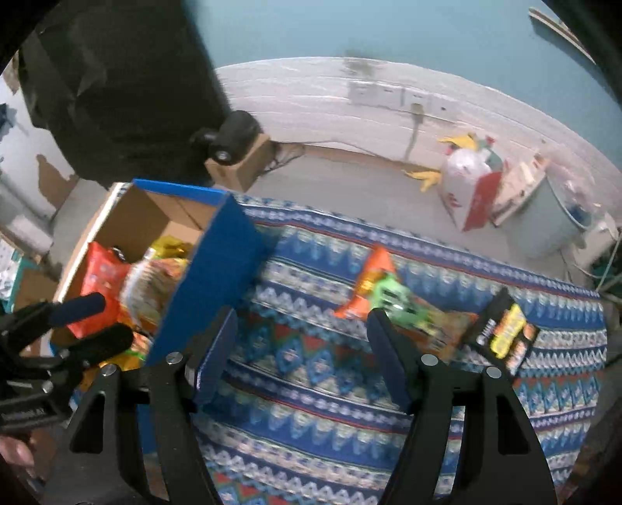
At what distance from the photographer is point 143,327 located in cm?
19.2

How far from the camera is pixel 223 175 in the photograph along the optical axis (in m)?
0.856

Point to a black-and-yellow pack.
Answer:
[505,330]

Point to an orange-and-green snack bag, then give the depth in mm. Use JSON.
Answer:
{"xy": [385, 294], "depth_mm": 212}

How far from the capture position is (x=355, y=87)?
607 mm

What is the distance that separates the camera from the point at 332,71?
0.584 meters

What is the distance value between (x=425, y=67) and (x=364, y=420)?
0.785 metres

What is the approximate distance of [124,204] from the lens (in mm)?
297

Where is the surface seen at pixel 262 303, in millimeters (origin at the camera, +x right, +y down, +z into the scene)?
(-44, 59, 269)

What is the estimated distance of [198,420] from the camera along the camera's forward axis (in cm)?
20.9

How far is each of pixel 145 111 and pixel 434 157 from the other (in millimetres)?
960

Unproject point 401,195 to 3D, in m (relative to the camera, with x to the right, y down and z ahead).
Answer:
(0.349, -0.195, 0.769)

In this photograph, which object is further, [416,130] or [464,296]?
[416,130]

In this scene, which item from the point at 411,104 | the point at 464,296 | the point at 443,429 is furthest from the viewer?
the point at 411,104

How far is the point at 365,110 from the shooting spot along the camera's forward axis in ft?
2.197

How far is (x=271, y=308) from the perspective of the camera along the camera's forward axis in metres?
0.265

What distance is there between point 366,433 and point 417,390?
0.692 ft

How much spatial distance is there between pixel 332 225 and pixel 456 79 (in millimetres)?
610

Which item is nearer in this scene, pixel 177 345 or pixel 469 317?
pixel 177 345
